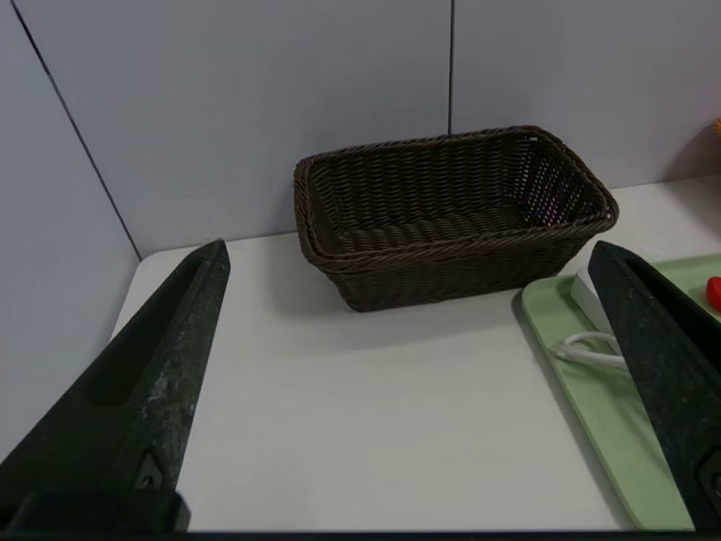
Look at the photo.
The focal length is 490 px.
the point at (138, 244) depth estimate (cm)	62
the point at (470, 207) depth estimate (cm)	60
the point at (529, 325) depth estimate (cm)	47
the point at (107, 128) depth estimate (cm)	52
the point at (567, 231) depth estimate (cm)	42
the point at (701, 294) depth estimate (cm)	48
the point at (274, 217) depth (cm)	61
